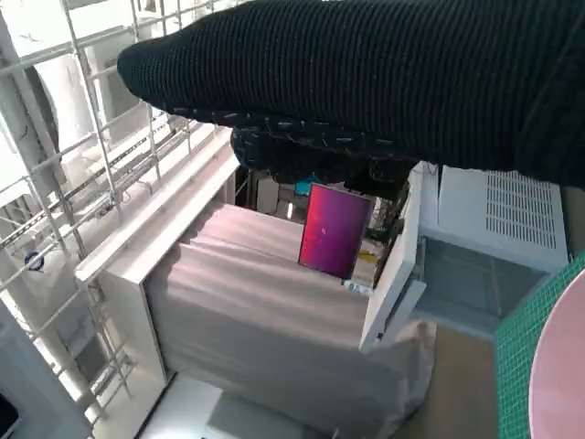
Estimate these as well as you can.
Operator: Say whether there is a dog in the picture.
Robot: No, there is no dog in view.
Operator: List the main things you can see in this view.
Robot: I can see a dark ribbed fabric item, a white wire grid, a pinkish-purple rectangular panel, a pale draped cloth, white furniture, a vented white panel, and something pink and green at the right edge.
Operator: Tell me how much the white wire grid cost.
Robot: I can't tell what the wire grid cost from a photo.
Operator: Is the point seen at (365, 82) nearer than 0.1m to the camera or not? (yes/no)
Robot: Yes
